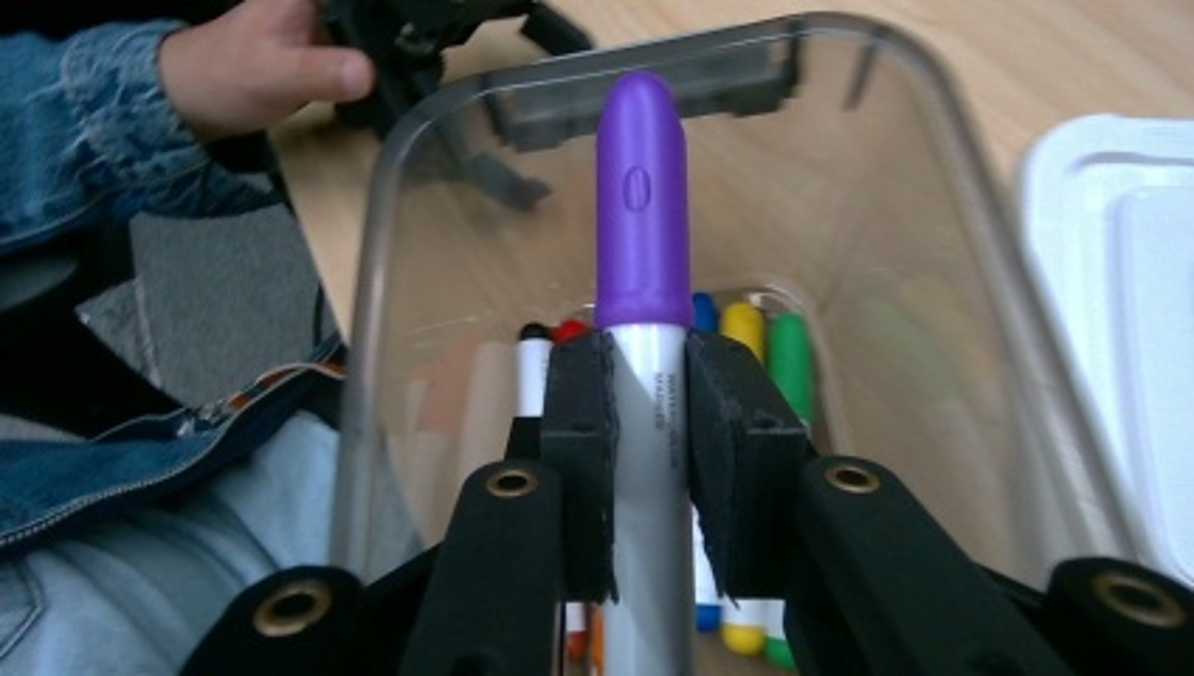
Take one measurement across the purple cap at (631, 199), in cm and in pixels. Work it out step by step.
Real size ≈ 1.6 cm
Endpoints: (598, 199), (685, 199)
Size in pixels = 685 − 598 = 87 px
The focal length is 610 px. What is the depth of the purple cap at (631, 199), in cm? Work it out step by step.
Depth = focal length × real size ÷ size in pixels = 610 × 1.6 ÷ 87 = 11.2 cm
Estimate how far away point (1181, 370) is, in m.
0.232
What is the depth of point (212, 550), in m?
0.314
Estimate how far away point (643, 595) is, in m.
0.088
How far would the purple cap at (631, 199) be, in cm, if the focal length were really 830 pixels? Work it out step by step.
Depth = focal length × real size ÷ size in pixels = 830 × 1.6 ÷ 87 = 15.3 cm
